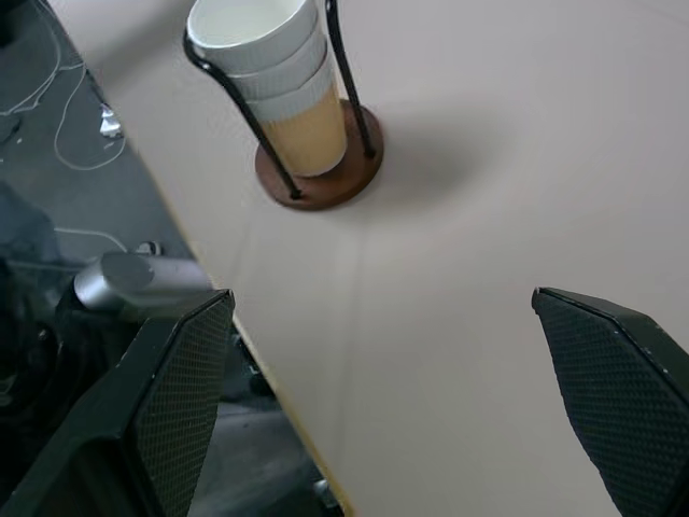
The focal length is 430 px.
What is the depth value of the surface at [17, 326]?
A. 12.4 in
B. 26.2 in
A
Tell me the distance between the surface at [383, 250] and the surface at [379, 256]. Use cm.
0.6 cm
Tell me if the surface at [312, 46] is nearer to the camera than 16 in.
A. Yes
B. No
A
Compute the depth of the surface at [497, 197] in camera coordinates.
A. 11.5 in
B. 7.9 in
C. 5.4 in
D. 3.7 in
A
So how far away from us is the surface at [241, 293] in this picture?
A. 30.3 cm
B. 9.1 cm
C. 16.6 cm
A
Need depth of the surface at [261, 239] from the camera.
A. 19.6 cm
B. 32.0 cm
B
